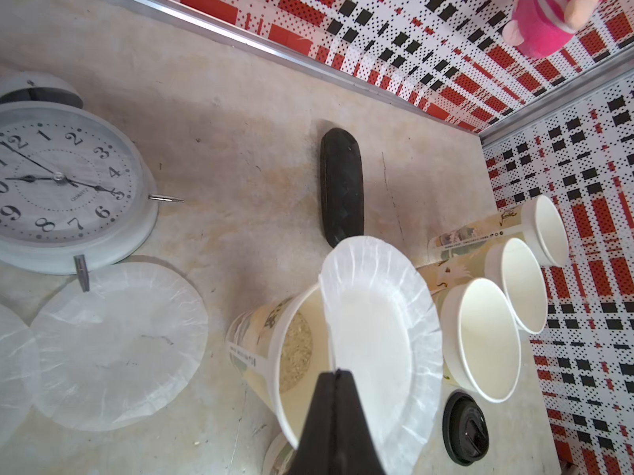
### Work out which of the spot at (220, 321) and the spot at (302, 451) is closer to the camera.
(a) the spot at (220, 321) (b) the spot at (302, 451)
b

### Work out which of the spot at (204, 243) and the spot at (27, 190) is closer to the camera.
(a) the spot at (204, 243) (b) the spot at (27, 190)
b

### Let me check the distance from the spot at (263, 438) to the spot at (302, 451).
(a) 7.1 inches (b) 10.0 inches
b

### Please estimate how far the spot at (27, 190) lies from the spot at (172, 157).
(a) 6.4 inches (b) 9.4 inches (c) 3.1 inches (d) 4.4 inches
d

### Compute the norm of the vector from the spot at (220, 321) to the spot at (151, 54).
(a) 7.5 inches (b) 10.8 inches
b

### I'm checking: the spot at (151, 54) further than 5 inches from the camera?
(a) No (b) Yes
b

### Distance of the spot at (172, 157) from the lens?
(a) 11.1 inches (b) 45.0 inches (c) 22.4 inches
a

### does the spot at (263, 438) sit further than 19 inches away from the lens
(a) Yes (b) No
b

